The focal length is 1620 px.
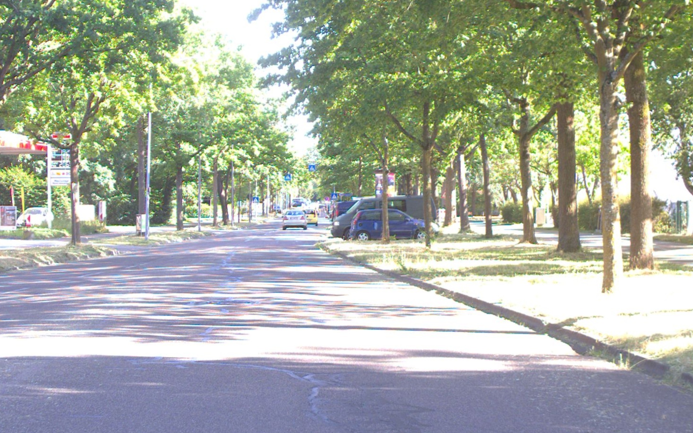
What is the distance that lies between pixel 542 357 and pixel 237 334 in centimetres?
380

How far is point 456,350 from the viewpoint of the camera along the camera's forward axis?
1773 cm

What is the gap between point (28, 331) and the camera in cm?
1924

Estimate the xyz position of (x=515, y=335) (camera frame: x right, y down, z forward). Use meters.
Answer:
(2.06, 1.44, 19.82)

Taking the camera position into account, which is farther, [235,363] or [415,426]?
[235,363]

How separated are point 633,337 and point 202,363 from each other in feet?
16.4

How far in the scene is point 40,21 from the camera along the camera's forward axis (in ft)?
152

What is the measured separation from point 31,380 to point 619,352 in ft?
21.9

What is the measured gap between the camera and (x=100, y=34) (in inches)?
1846

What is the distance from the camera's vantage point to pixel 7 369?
47.8 feet

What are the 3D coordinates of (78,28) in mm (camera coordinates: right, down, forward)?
(-7698, -5371, 46604)

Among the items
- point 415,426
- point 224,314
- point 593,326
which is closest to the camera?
point 415,426

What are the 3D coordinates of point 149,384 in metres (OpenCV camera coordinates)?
(-1.67, 1.41, 13.71)

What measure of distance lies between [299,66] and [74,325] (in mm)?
32595

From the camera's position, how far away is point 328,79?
5008 centimetres

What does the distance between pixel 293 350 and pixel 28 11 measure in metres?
33.0

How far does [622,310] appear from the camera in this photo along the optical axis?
21.3 m

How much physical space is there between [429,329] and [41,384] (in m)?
8.11

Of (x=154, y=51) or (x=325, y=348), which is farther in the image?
(x=154, y=51)

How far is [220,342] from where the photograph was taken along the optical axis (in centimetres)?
1795

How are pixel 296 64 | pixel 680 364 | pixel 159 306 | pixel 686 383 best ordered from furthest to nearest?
pixel 296 64, pixel 159 306, pixel 680 364, pixel 686 383

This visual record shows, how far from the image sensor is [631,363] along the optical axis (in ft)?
54.8

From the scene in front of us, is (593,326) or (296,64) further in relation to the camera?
(296,64)
